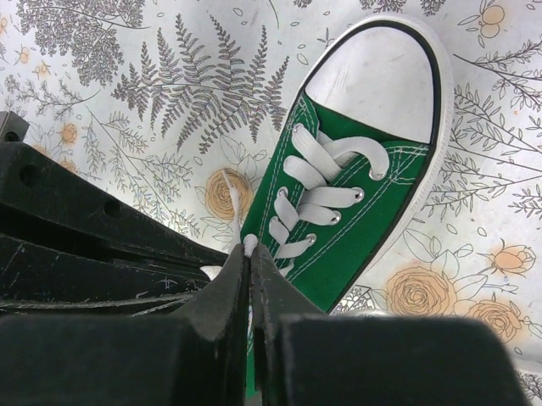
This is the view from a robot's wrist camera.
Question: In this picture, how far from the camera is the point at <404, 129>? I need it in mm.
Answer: 189 millimetres

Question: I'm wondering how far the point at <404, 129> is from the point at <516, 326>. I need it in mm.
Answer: 134 millimetres

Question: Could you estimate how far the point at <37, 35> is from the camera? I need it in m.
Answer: 0.331 metres

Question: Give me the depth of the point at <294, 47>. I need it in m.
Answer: 0.243 metres

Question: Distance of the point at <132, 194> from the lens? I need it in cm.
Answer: 31.0 centimetres

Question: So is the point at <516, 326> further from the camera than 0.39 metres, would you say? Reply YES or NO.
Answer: NO

